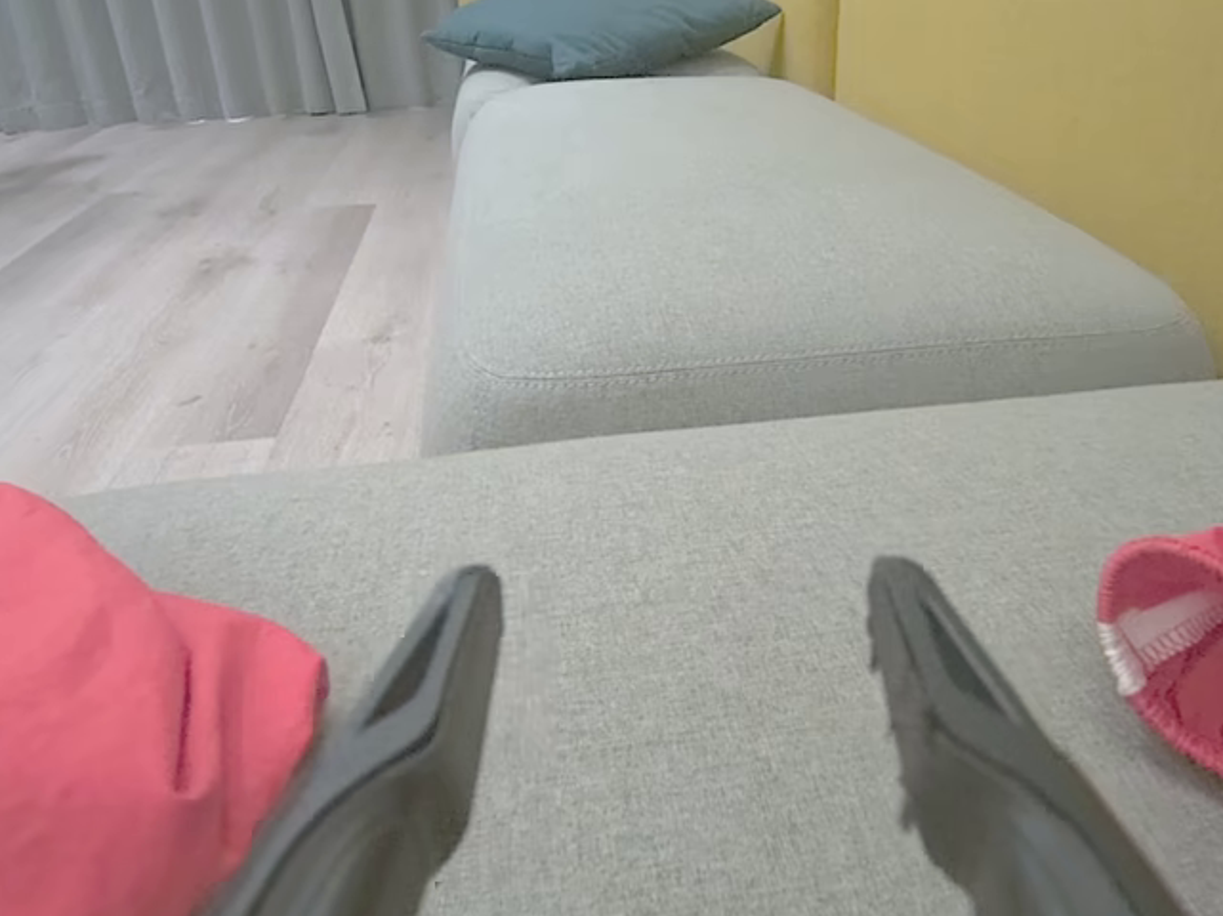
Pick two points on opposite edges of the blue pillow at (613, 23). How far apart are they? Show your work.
Physical size ≈ 66.1 cm
Edge pixels: (424, 34), (778, 14)
Apparent size = √((778 − 424)² + (34 − 14)²) = 355 px
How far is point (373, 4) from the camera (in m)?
3.29
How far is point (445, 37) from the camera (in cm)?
172.8
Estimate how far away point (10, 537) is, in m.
0.28
